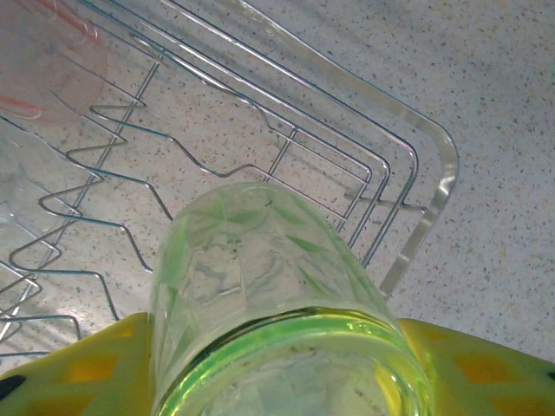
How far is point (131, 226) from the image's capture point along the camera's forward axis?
26.8 cm

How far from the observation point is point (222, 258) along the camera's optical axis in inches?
3.03

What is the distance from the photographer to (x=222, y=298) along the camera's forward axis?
0.07 m

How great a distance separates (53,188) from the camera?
26.6 centimetres

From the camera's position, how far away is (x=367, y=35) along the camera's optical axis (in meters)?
0.27

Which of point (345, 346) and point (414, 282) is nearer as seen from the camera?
point (345, 346)

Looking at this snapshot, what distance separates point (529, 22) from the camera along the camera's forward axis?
26.8cm

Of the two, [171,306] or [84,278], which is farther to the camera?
[84,278]

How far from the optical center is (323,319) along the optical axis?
60 mm

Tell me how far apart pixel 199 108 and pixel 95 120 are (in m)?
0.08

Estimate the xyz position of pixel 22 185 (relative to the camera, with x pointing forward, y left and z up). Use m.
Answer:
(0.266, 0.202, 0.021)

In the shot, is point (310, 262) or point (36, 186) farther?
point (36, 186)

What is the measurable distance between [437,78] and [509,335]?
21.7 cm

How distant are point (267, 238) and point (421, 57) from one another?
0.26m

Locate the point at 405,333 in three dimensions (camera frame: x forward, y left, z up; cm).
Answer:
(8.0, -3.0, -2.9)

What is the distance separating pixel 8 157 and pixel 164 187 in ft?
0.41

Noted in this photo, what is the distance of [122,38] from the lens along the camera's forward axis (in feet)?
0.87

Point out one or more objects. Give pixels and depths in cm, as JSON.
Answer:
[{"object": "green cup", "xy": [260, 286], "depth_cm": 6.6}]
